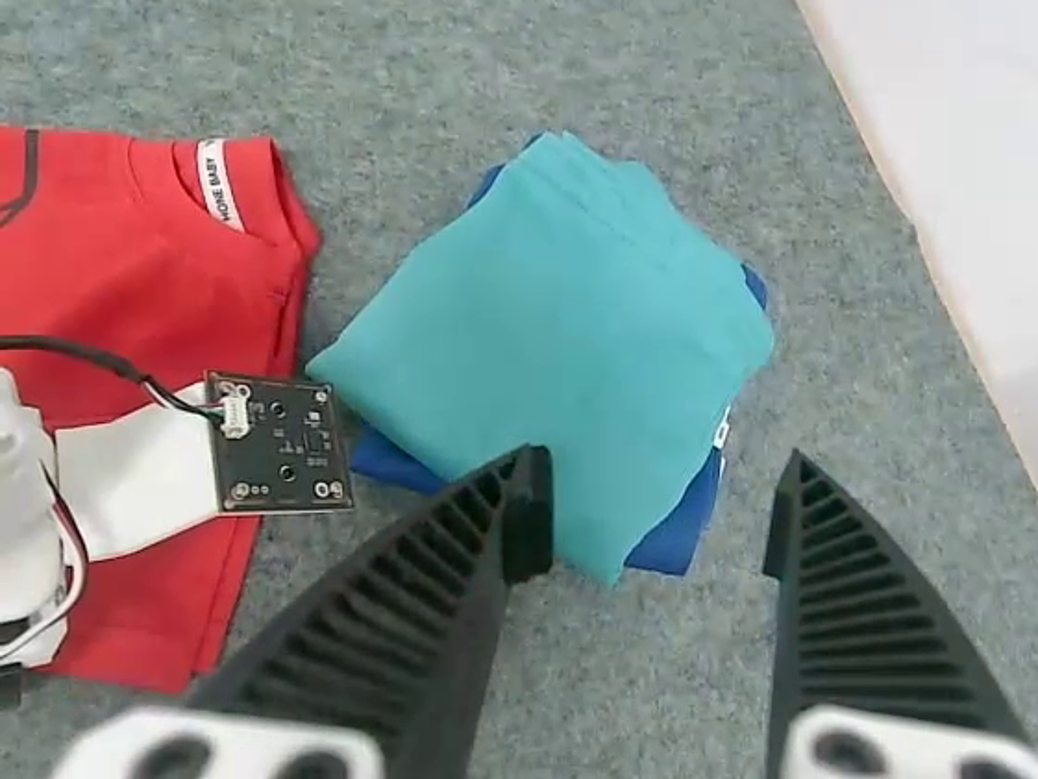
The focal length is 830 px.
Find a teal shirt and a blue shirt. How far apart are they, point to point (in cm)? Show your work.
Teal shirt: at (556, 335), depth ≈ 33.2 cm
Blue shirt: at (672, 528), depth ≈ 33.3 cm
Offset in the image plane ≈ 9.0 cm
Depth offset = 33.3 − 33.2 = 0.1 cm
Straight-line distance = √(offset in the image plane² + depth offset²) = √(9.0² + 0.1²) = 9.0 cm
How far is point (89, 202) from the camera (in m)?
0.32
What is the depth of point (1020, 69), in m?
0.48
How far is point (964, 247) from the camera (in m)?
0.52
